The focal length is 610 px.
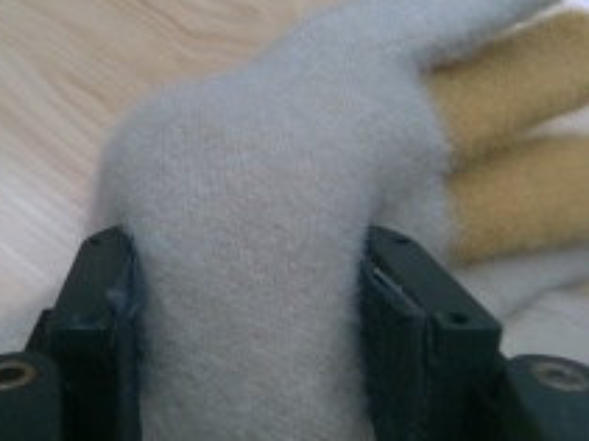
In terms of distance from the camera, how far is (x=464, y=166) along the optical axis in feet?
0.408

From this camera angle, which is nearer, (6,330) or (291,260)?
(291,260)

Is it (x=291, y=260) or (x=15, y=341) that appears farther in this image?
(x=15, y=341)

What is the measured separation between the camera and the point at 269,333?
8.6 cm

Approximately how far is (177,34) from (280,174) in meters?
0.108

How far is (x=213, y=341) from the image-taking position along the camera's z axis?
0.281 feet

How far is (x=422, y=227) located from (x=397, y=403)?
0.040m

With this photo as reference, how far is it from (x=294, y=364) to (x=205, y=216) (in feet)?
0.082

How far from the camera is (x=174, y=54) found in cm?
17.9

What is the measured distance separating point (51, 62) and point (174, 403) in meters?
0.127

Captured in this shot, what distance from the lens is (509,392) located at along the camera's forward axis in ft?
0.229

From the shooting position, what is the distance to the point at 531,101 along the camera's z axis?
129mm

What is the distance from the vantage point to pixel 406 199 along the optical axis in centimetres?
10.9

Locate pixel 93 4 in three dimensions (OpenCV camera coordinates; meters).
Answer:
(-0.064, -0.069, 0.186)

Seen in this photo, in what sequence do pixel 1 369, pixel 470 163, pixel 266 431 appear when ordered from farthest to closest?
pixel 470 163 → pixel 266 431 → pixel 1 369

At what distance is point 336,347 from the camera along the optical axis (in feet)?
0.291

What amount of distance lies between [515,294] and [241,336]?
0.058 meters

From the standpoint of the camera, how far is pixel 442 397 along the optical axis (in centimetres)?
7.4

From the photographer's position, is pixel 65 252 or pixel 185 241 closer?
pixel 185 241

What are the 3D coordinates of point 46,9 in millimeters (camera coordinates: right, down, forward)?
(-78, -67, 184)

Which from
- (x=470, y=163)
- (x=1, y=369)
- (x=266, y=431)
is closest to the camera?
(x=1, y=369)

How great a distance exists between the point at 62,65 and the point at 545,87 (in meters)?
0.127

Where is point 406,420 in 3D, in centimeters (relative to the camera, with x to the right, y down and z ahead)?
(1.4, 2.5, 7.8)
